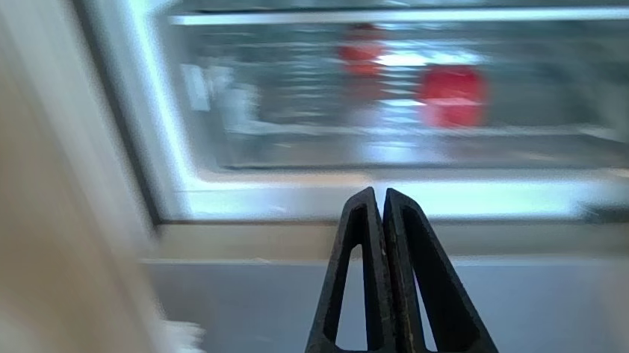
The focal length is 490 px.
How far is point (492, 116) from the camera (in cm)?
51.8
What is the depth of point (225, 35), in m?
0.44
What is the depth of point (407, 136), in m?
0.52
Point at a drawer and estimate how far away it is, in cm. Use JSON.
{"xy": [308, 126], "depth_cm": 51.6}
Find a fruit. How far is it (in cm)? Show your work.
Pixel: (455, 95)
Endpoints: (416, 96), (486, 96)
Apparent size = 486 − 416 = 70 px
Real size ≈ 7.5 cm
Depth = focal length × real size ÷ apparent size = 490 × 7.5 ÷ 70 = 52.5 cm
